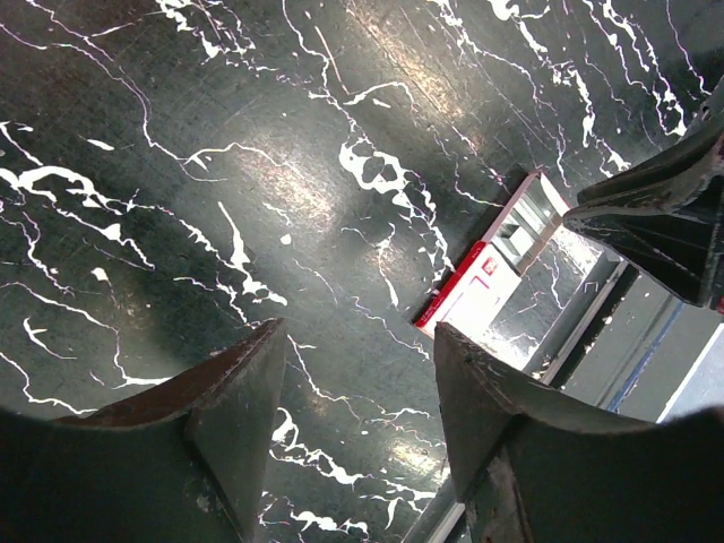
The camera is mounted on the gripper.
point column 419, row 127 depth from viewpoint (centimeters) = 25.4
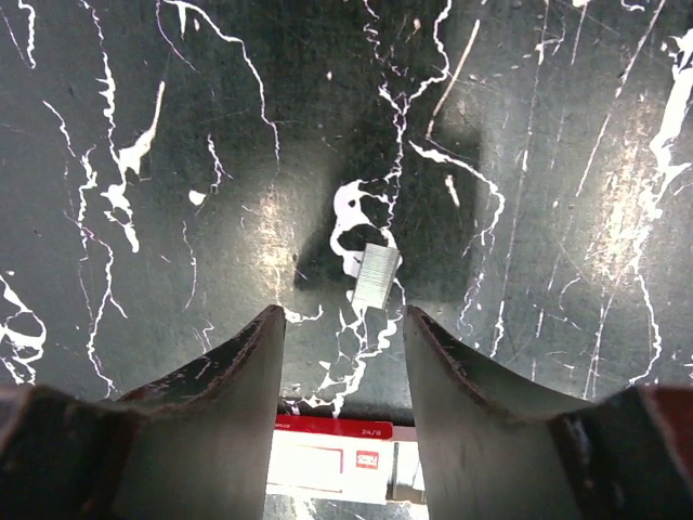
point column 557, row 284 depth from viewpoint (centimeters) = 15.3
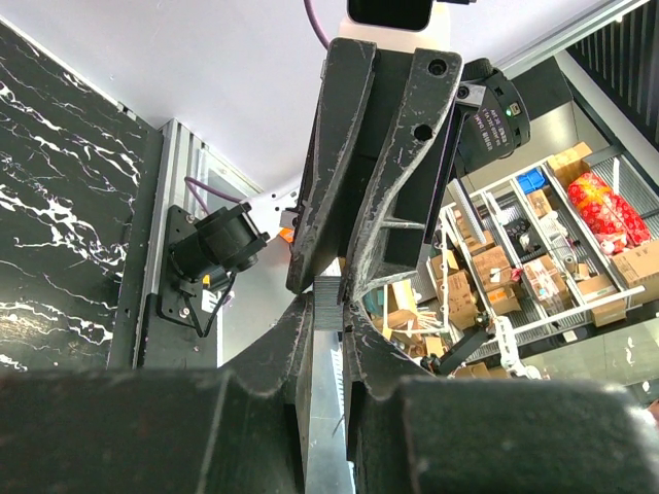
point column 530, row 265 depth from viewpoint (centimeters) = 358.2
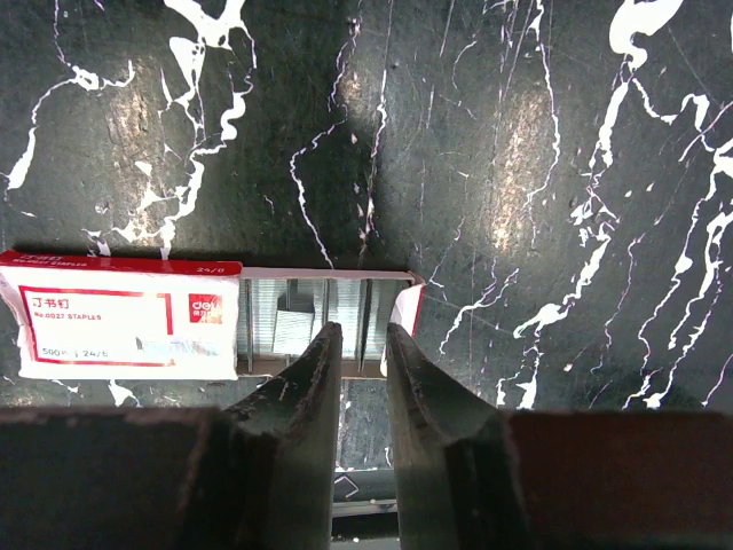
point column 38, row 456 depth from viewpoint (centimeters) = 3.2
